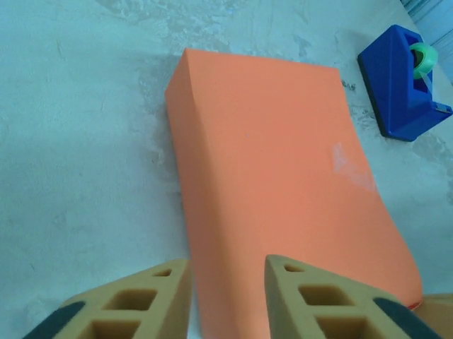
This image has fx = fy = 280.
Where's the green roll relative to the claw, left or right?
Right

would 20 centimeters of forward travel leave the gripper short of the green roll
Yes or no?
Yes

